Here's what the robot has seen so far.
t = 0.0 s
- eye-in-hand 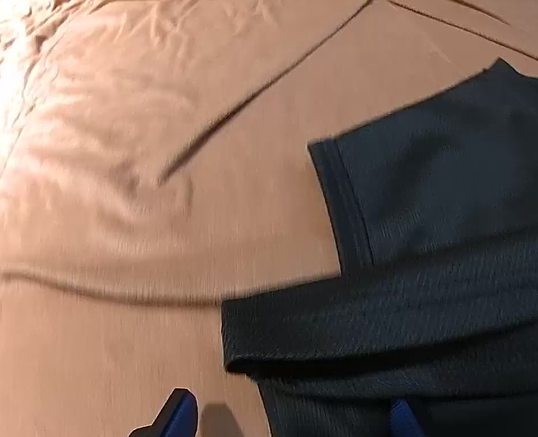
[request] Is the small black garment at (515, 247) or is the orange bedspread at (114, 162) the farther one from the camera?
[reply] The orange bedspread
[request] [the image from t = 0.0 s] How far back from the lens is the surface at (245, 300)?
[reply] 11.9 centimeters
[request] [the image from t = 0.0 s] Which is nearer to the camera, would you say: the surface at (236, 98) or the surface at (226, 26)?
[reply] The surface at (236, 98)
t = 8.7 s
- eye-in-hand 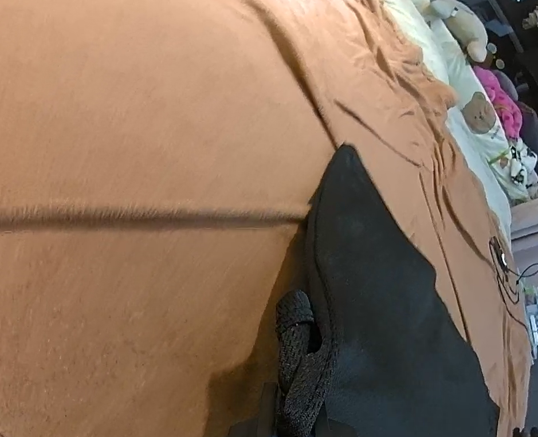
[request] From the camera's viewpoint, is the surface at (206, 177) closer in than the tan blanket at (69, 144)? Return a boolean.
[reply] False
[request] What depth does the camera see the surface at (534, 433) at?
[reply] 49.7 centimeters
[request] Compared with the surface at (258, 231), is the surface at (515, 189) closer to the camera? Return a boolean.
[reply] False
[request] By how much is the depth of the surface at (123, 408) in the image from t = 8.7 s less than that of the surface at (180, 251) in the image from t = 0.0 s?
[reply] 4.2 centimeters
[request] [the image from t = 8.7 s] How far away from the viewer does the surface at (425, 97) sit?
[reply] 69.6 centimeters
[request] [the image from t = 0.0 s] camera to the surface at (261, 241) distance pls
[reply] 14.4 centimeters
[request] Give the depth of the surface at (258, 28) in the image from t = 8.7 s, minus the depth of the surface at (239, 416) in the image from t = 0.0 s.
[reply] 22.5 centimeters
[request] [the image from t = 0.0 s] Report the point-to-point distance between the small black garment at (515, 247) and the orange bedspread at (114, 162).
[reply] 21.1 centimeters
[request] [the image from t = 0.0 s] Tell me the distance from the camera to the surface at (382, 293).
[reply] 10.1 centimeters
